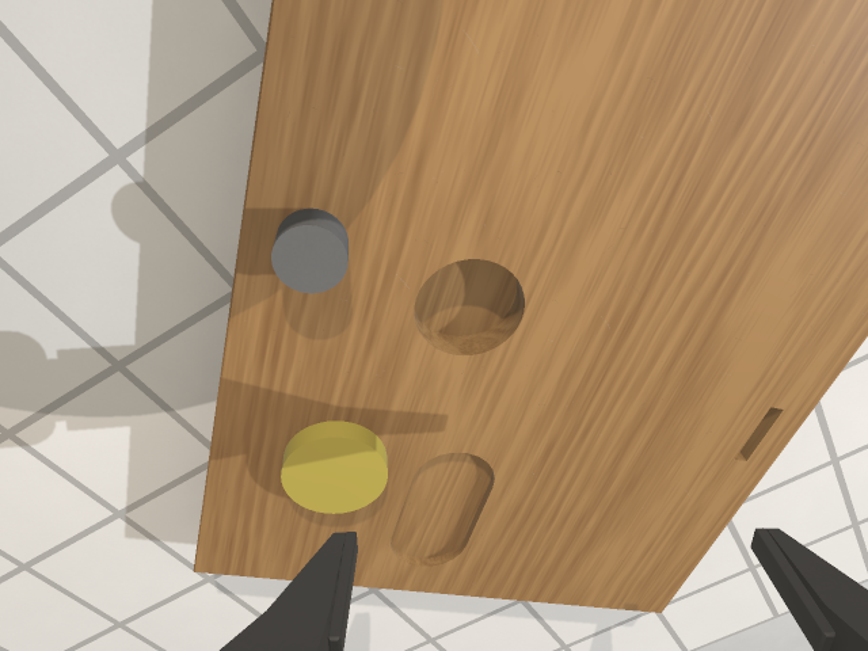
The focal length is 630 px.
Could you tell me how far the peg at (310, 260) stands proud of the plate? 0.4 inches
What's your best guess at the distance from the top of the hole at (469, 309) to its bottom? 0.4 inches
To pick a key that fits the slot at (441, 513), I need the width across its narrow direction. 1.0 inches
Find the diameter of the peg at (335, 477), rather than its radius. 1.2 inches
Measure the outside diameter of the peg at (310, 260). 0.6 inches
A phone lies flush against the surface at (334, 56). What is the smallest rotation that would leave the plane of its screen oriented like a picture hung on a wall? 90 deg
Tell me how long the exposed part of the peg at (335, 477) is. 0.3 inches
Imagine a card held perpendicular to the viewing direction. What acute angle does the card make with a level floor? 33 deg
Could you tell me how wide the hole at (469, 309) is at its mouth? 1.1 inches
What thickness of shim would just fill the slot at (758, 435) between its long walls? 0.2 inches
